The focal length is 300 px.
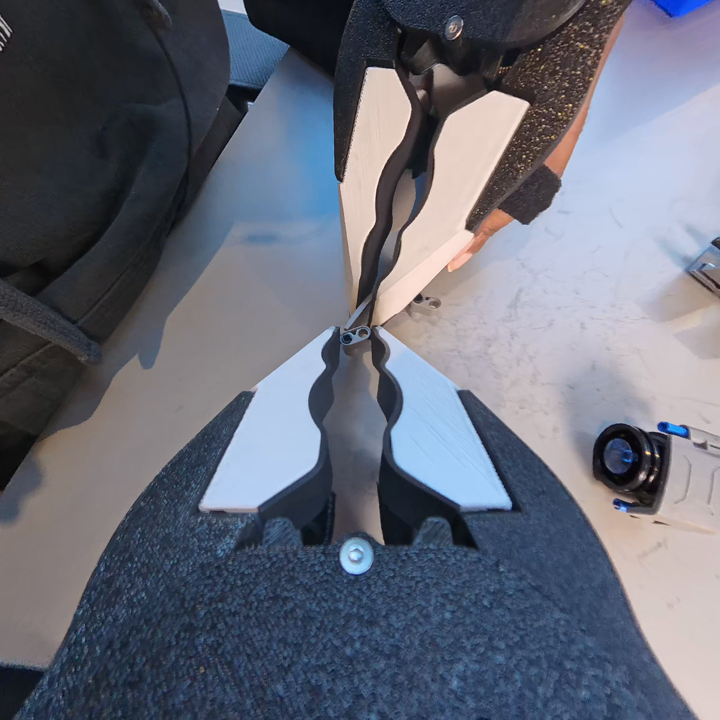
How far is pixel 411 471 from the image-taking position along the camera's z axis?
0.230ft

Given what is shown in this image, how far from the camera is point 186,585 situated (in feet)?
0.16

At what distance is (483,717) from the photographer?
0.04 m

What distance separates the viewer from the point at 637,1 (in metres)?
0.23

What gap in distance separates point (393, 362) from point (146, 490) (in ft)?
0.26

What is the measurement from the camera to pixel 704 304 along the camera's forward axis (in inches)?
6.70

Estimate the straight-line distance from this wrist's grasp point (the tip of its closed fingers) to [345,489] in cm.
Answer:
8.1

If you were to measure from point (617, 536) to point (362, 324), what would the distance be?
160mm

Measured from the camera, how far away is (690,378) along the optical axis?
0.528 feet

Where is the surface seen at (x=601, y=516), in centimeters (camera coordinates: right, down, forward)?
(11.8, 7.6, 14.7)

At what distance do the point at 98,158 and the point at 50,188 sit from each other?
2.4 cm

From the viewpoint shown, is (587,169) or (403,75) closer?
(403,75)

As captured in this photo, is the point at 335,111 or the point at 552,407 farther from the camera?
the point at 552,407

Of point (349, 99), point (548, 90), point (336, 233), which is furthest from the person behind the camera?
point (336, 233)

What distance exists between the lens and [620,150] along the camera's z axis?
0.20m

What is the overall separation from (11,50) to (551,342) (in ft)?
0.82

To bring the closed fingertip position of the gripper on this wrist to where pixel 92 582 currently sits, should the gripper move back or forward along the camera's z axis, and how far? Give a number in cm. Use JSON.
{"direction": "back", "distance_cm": 9.9}

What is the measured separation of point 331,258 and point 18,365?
6.00 inches

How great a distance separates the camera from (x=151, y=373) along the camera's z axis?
0.17 metres

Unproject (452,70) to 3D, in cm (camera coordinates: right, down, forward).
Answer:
(3.6, -11.2, 11.7)

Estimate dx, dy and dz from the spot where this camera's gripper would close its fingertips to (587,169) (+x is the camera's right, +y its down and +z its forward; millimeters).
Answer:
(146, -108, 41)

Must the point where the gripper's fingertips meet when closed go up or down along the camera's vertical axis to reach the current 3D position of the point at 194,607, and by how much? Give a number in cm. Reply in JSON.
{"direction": "down", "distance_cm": 5.2}

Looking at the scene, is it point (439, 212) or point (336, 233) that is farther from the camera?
point (336, 233)

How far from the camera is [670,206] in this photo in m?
0.18

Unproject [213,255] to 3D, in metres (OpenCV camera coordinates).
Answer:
(-0.091, -0.065, 0.188)

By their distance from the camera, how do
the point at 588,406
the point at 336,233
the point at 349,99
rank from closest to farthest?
1. the point at 349,99
2. the point at 588,406
3. the point at 336,233

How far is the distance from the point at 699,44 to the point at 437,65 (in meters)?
0.26
